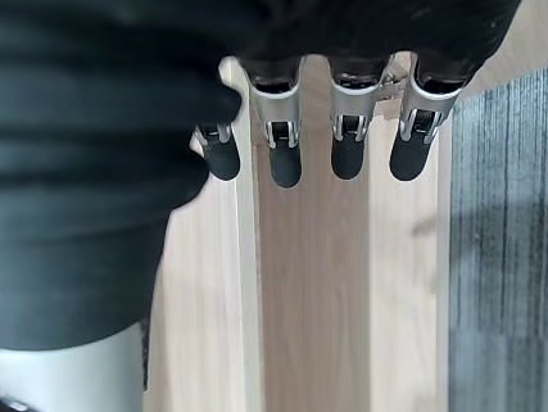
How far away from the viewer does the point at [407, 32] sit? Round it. The point at [407, 32] sits about 0.09 m away.
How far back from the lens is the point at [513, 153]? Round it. The camera is 0.61 m from the point at [513, 153].
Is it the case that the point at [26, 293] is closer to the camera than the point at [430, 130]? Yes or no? Yes.
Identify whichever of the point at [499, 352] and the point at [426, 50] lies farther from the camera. The point at [499, 352], I'd say.
